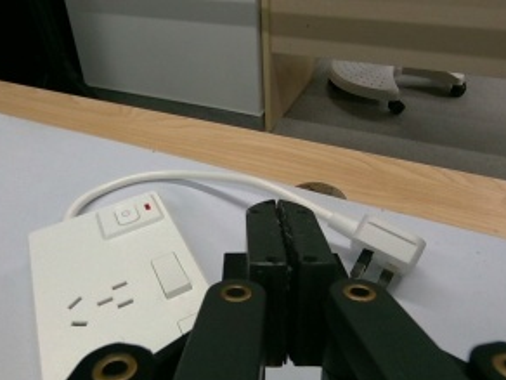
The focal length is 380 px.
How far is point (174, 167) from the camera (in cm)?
31.9
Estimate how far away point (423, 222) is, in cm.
25.5
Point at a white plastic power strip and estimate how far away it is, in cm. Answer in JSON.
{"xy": [111, 287], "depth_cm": 19.8}
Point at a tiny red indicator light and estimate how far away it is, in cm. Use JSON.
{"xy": [148, 207], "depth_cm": 24.2}
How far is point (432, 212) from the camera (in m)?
0.29
